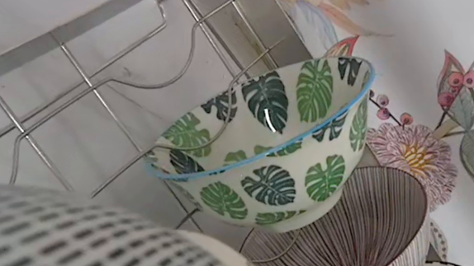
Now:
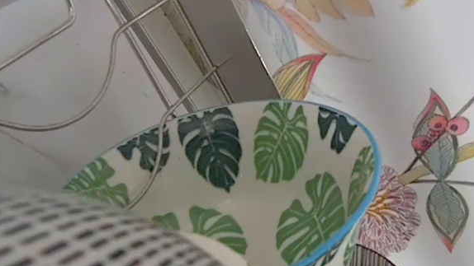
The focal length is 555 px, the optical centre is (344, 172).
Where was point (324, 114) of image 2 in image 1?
[341, 61]
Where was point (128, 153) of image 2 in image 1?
[208, 109]
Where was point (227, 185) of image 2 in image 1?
[280, 128]
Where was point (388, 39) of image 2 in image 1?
[404, 15]
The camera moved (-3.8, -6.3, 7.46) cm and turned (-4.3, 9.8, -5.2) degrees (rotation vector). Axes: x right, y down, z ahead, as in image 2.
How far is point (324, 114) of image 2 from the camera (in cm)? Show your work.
Match in image 1: (341, 61)
Lens distortion: small, but non-square pixels can throw off triangulation
Depth by eye ≈ 22.7 cm
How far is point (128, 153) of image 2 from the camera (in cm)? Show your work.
Match in image 1: (208, 109)
Lens distortion: small
Without the rotation = (208, 109) rotated by (4.3, -9.8, 5.2) degrees = (108, 44)
Disparity in y = 44 - 153 = -109 px
Pixels from centre = 44 - 172 = -128 px
Depth = (focal length · move down - pixels from centre · move ahead) / disparity = (555 · (-6.3) - (-128) · 7.46) / (-109) = (-3496.5 - (-954.88)) / (-109) = -2541.62 / (-109) = 23.3 cm
